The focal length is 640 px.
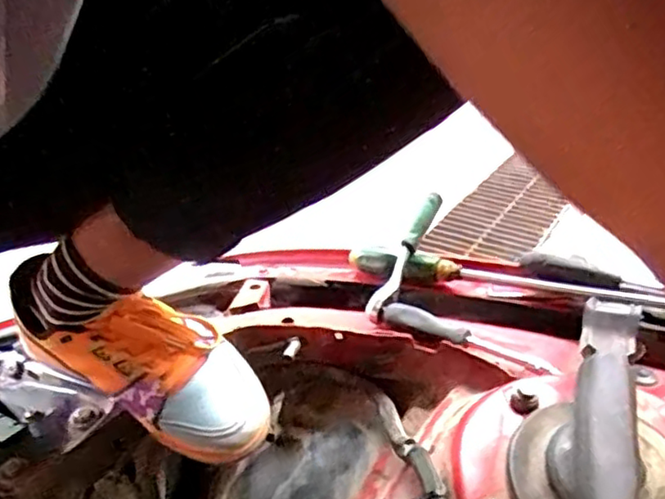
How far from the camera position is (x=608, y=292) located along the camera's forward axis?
0.54 meters

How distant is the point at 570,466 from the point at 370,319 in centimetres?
25.7

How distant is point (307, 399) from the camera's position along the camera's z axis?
2.069 ft

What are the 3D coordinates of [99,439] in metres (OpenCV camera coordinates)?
(-0.201, 0.164, 0.553)

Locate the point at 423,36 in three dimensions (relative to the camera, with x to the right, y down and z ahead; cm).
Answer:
(2.6, -6.1, 18.2)

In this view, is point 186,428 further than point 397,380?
No

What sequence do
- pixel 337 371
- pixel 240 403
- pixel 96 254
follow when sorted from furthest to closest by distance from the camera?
pixel 337 371
pixel 240 403
pixel 96 254

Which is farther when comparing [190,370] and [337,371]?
[337,371]

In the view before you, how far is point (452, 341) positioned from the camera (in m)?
0.55

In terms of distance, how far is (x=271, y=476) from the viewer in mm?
610

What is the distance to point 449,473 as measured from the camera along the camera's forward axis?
1.393 ft

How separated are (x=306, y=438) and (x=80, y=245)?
0.27 metres

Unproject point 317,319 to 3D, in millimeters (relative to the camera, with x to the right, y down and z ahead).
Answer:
(-15, 70, 642)

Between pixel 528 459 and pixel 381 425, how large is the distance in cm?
17.7

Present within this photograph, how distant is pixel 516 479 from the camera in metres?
0.40

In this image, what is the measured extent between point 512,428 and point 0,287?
48.8 cm

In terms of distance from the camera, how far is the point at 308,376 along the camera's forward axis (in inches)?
24.77

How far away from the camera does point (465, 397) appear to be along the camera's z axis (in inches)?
19.88

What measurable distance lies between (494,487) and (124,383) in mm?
303

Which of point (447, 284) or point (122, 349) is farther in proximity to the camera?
point (447, 284)

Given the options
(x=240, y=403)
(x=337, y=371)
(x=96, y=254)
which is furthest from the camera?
(x=337, y=371)

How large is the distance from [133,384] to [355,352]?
198 mm

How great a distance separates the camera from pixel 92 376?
0.54 meters
